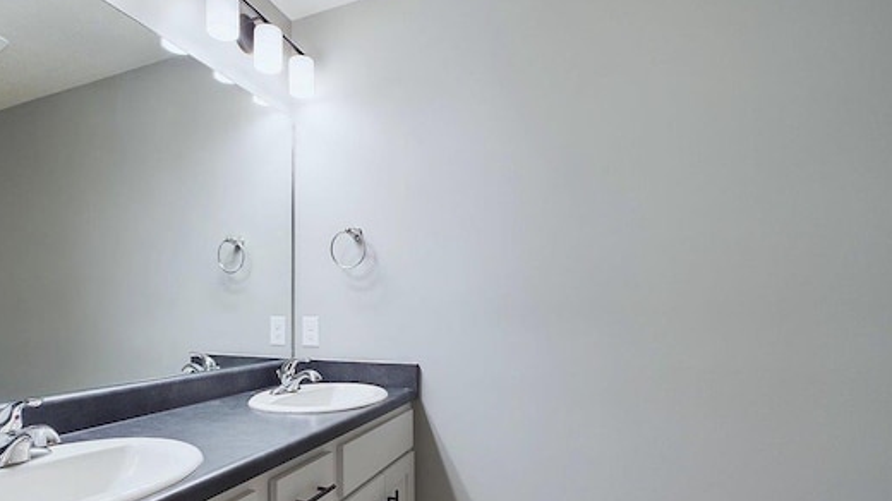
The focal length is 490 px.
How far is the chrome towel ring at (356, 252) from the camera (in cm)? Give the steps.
Edge pixels: (348, 226), (348, 271)
Physical span ≈ 17.3 cm
Span in the image = 271 - 226 = 45 px
Depth = focal length × physical span / span in the image = 490 × 17.3 / 45 = 188.4 cm
